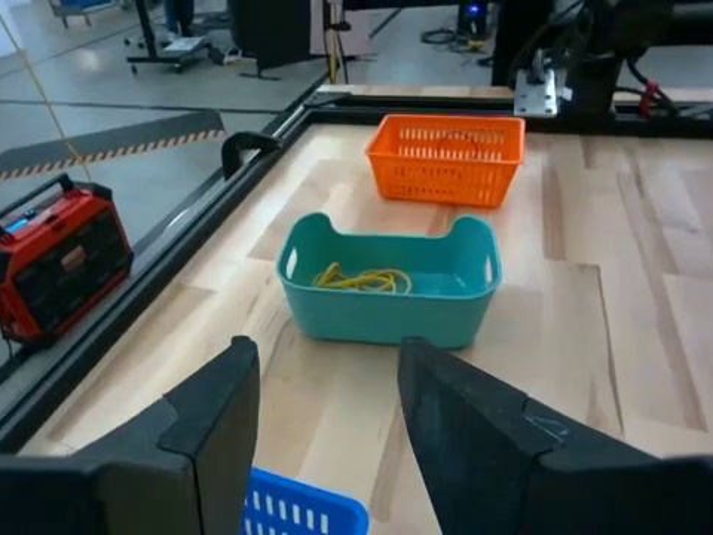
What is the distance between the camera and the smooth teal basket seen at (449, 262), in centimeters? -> Estimated at 38.7 cm.
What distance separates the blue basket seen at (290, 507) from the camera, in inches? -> Approximately 8.9 in.
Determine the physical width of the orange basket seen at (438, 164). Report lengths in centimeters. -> The orange basket seen at (438, 164): about 14.3 cm.
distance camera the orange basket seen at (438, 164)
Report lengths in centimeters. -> The camera is 47.7 cm from the orange basket seen at (438, 164).
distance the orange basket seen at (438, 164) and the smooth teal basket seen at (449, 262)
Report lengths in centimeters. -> I'd say 13.6 cm.
